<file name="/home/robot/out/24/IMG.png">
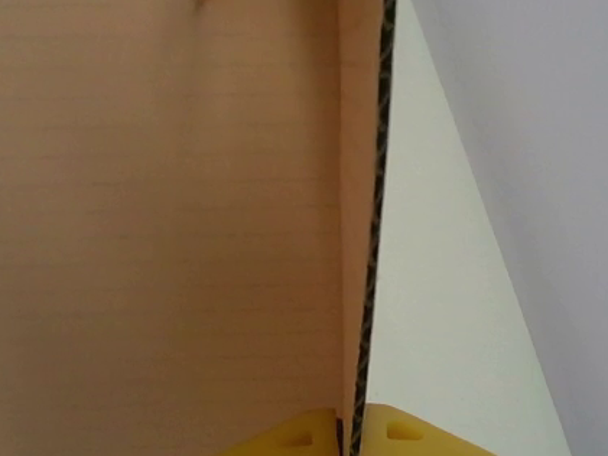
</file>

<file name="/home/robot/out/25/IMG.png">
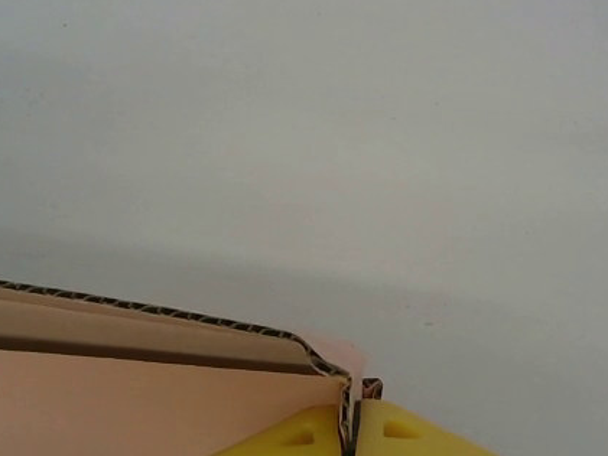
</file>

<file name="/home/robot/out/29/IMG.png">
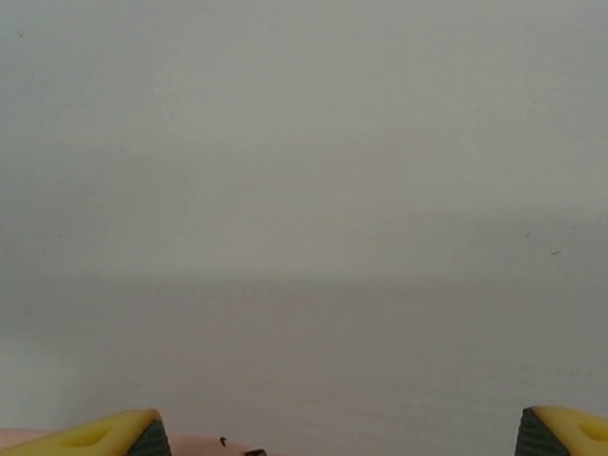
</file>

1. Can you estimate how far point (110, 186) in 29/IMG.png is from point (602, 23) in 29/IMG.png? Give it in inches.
9.1 inches
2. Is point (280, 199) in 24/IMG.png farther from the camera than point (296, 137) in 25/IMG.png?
No
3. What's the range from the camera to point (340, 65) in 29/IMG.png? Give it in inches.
10.2 inches
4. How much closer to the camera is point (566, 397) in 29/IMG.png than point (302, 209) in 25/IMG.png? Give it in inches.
3.8 inches
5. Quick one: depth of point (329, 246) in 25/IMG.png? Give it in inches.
9.9 inches
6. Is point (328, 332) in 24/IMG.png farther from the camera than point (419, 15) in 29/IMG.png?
No
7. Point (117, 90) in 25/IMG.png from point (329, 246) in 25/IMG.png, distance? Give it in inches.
6.4 inches
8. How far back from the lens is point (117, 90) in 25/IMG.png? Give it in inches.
12.8 inches
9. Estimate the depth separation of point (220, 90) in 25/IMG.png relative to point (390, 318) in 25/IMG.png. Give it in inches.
3.7 inches
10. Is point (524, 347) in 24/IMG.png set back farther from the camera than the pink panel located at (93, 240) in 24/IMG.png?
Yes
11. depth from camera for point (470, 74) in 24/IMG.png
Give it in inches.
17.5 inches
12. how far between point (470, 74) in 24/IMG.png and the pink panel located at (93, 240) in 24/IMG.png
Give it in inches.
16.5 inches
